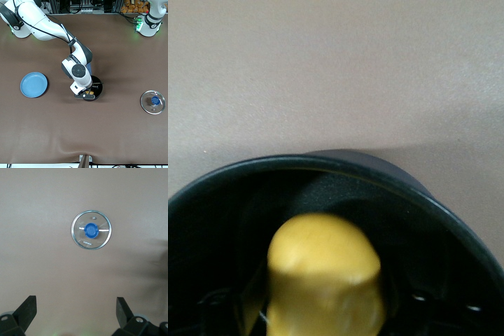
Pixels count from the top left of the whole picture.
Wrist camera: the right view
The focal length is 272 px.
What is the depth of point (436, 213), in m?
0.092
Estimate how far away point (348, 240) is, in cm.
13.3
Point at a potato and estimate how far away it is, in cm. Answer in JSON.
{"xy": [323, 276], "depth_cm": 12.3}
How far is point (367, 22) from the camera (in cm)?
16.1
